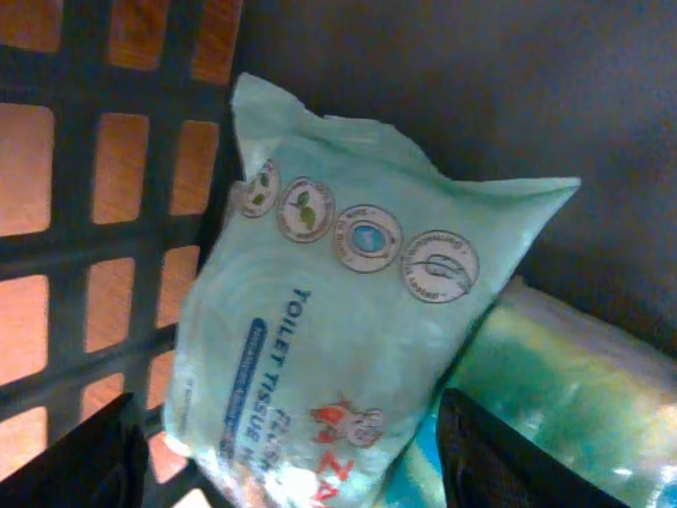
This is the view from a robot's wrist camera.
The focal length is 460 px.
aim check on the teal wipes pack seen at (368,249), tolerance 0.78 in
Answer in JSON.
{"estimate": false}
